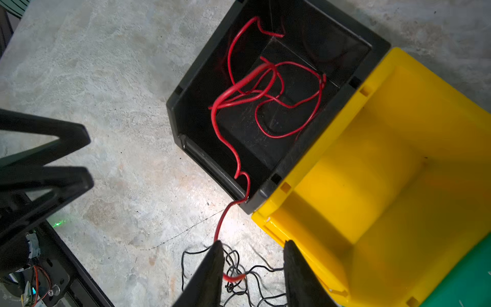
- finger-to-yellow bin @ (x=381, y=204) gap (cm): 17.2
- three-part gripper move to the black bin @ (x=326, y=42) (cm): right by 6.7, then up by 10.0, then forward by 11.5
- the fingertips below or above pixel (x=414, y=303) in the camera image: above
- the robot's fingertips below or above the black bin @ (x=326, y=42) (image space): below
